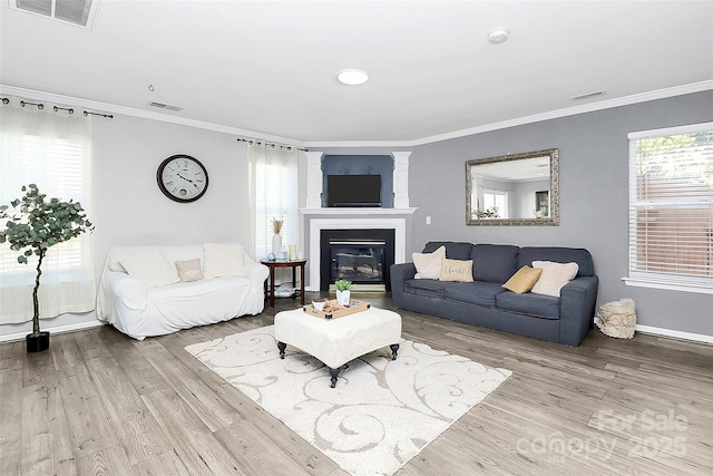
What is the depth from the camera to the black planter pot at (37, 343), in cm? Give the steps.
Edges: (25, 342), (49, 342)
Actual size across the view ≈ 21.5 cm
Size in pixels = 49 − 25 = 24 px
Focal length ≈ 350 px
Distance = focal length × actual size / size in pixels = 350 × 21.5 / 24 = 313.5 cm
